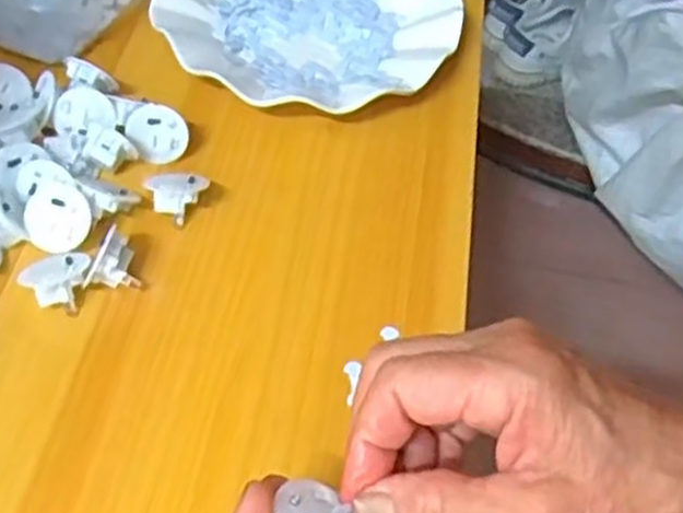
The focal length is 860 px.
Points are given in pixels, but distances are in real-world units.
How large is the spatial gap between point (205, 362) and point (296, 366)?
42 mm

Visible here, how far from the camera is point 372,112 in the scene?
49.5 cm

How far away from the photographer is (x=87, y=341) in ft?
1.309

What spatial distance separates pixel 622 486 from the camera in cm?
25.6

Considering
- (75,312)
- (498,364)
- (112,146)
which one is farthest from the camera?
(112,146)

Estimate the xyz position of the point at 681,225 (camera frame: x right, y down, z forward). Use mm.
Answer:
(407, -37, 1027)

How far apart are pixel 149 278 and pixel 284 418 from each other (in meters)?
0.100

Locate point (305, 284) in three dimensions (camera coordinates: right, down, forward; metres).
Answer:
(-0.018, 0.014, 0.432)

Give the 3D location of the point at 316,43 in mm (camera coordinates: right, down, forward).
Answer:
(-16, -136, 544)

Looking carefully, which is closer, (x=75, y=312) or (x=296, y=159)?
(x=75, y=312)

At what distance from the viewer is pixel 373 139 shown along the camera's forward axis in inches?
19.48

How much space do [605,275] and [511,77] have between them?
31.7 cm

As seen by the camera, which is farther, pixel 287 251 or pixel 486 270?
pixel 486 270

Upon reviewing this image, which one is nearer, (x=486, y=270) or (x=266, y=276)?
(x=266, y=276)

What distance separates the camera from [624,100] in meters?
1.013

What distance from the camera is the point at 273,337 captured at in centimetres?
41.0

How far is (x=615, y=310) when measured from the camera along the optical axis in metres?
1.112

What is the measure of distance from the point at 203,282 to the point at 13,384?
3.84 inches

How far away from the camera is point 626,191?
104.8cm

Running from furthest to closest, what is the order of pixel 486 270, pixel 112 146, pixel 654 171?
pixel 486 270 → pixel 654 171 → pixel 112 146

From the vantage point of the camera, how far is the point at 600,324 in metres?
1.115

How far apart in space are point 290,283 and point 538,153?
2.694 feet

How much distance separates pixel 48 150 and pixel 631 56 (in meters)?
0.744
